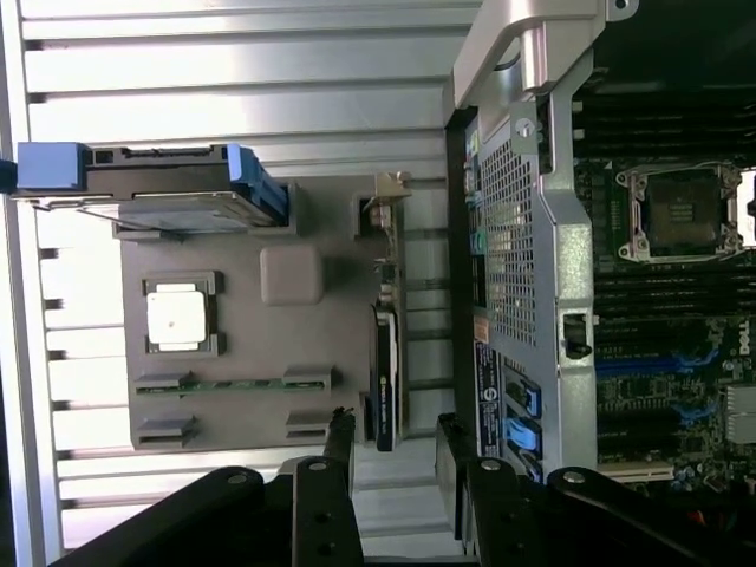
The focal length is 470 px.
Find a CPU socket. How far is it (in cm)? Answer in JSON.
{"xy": [683, 206], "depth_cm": 35.2}
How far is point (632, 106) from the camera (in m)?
0.35
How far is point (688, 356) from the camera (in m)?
0.36
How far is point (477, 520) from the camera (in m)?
0.08
